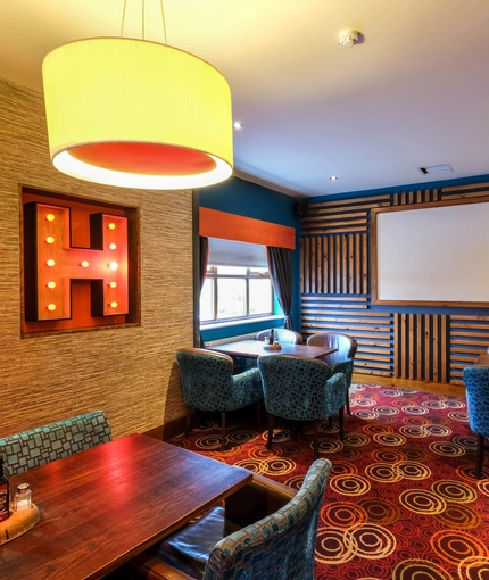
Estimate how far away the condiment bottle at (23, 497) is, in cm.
123.8
